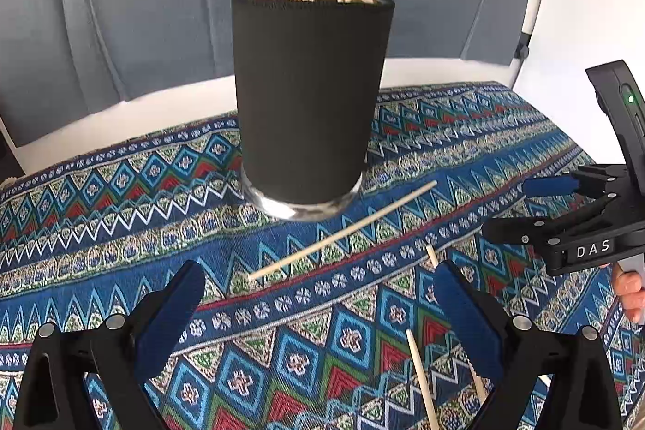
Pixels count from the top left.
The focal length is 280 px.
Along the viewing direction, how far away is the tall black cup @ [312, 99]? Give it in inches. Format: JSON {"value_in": 6.4}
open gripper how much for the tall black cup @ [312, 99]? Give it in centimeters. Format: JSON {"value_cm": 9.6}
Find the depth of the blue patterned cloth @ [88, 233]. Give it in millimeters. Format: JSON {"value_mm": 191}
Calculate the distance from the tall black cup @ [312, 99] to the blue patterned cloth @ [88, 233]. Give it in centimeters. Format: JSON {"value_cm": 22.6}
